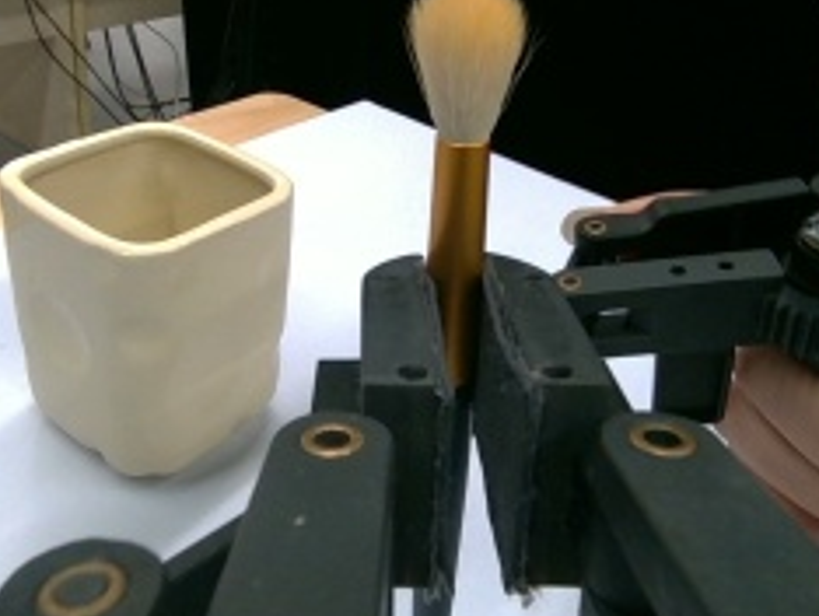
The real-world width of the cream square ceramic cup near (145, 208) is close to 9 centimeters.
